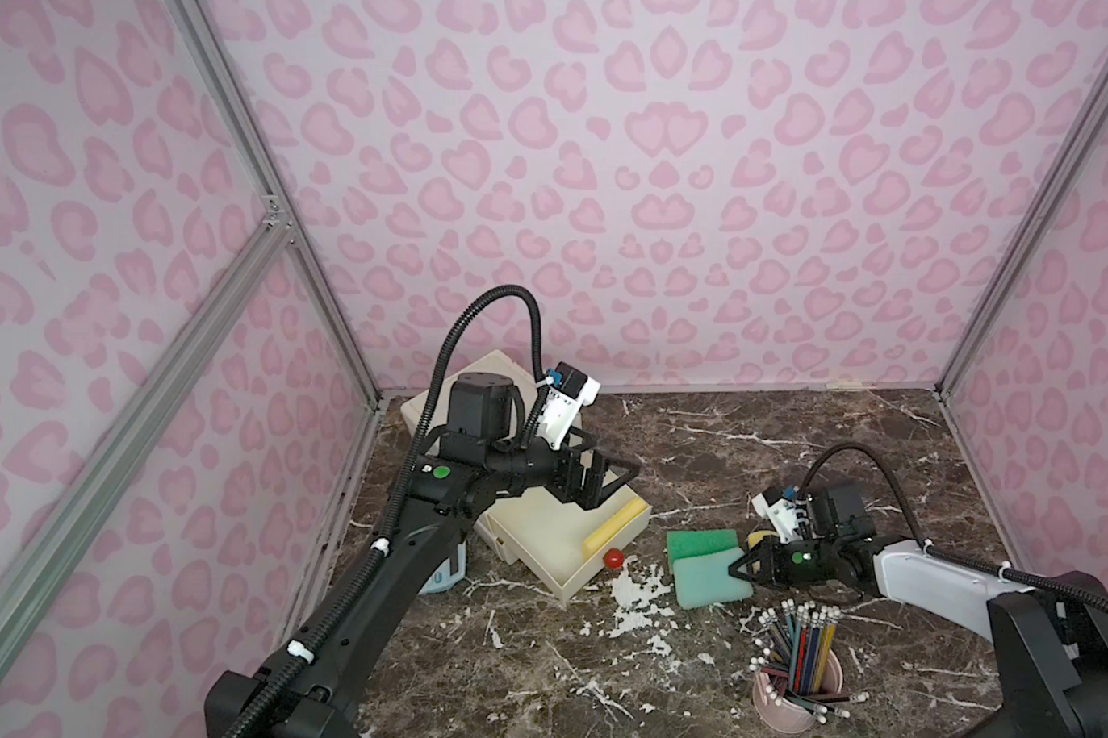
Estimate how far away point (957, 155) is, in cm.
91.6
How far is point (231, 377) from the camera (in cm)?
86.6
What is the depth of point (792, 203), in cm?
98.2
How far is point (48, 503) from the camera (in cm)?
59.0
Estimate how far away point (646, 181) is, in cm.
94.9
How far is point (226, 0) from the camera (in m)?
0.759
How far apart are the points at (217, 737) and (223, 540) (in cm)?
52.3
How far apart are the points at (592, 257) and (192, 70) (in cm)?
59.3
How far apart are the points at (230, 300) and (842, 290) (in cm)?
97.2
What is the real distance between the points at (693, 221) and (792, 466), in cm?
46.8
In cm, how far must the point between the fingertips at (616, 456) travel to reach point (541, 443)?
11.3
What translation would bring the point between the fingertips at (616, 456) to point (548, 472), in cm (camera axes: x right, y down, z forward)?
-7.4, 1.5, -8.6
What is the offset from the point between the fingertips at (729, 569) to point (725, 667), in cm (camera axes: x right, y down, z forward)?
-1.1, 13.7, -2.6
